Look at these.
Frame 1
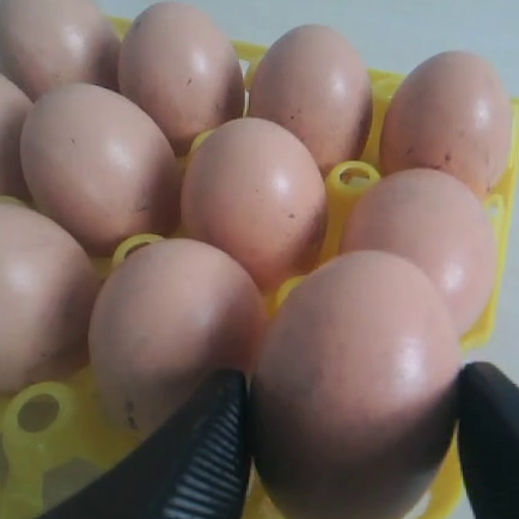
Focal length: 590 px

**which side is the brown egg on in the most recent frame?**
Right.

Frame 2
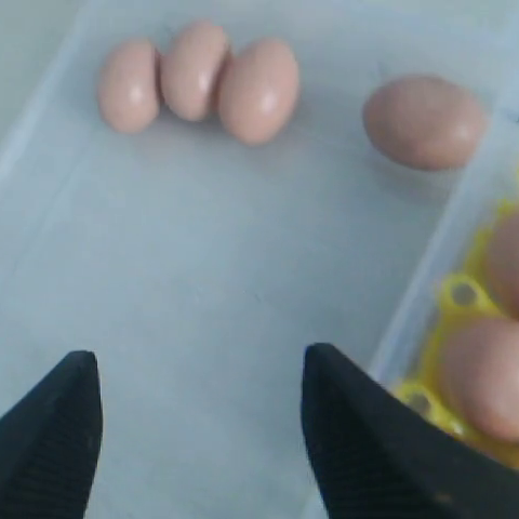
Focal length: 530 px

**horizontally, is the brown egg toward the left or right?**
Left.

